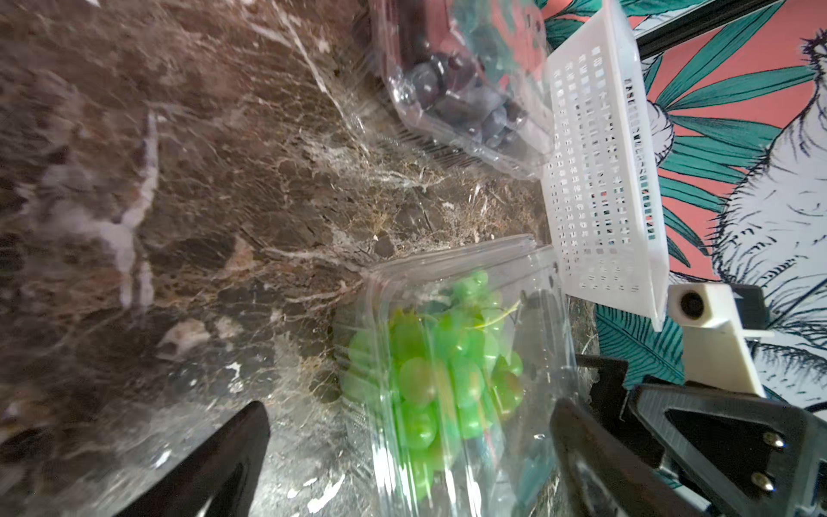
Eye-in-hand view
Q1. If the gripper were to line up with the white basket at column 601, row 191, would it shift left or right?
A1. Right

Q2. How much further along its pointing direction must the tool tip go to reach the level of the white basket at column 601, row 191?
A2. About 25.3 centimeters

